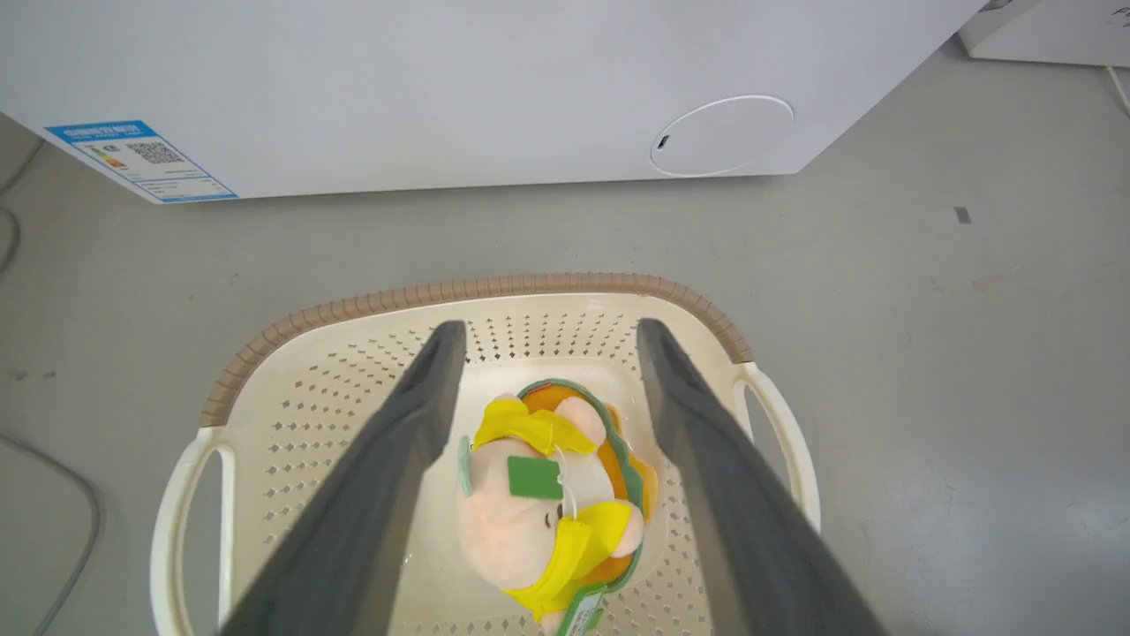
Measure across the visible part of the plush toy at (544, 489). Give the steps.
Physical size ~ 12.1 cm
Edge pixels: (480, 426), (627, 572)
Apparent size = sqrt((627 - 480)**2 + (572 - 426)**2) = 207 px
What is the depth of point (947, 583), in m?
0.368
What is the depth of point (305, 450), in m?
0.295
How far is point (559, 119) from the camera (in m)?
0.318
